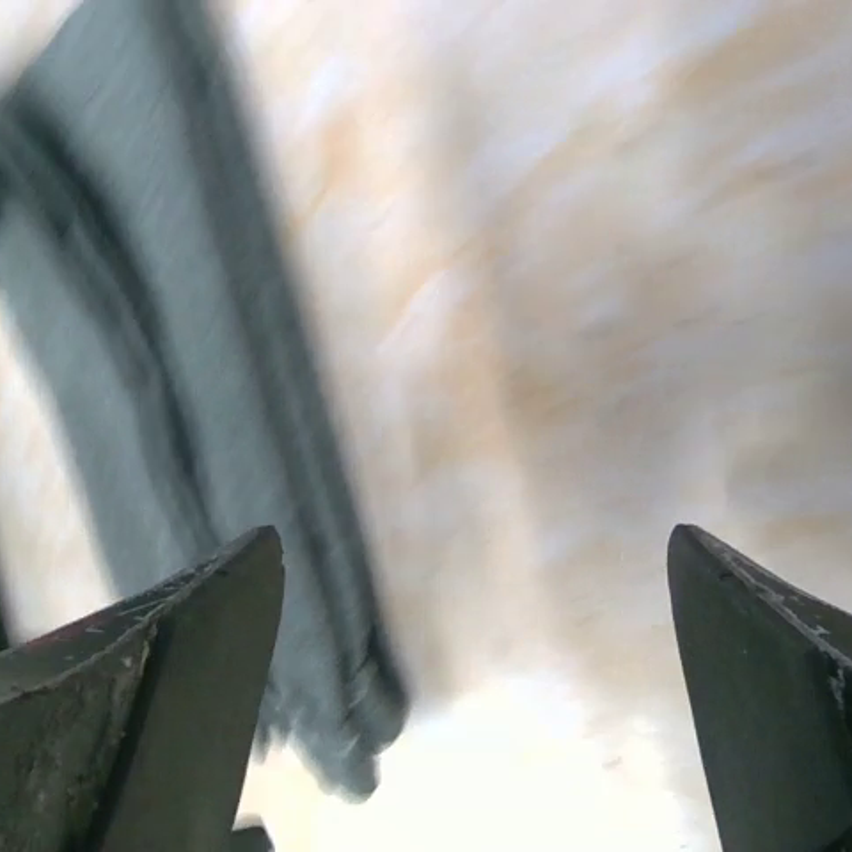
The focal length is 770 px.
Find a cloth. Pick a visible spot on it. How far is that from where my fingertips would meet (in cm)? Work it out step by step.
Where the fingertips would meet: pixel (475, 537), depth ≈ 14.9 cm
Cloth: pixel (89, 169), depth ≈ 27.2 cm
Forward = object depth - fingertip depth = 27.2 - 14.9 = 12.3 cm
Right of the fingertips ≈ -14.1 cm
Down from the fingertips ≈ -11.4 cm
Straight-line distance = √(forward² + right² + down²) = √(12.3² + (-14.1)² + (-11.4)²) = 21.9 cm
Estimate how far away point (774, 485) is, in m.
0.158
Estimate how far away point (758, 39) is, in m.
0.137
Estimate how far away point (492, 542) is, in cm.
20.9
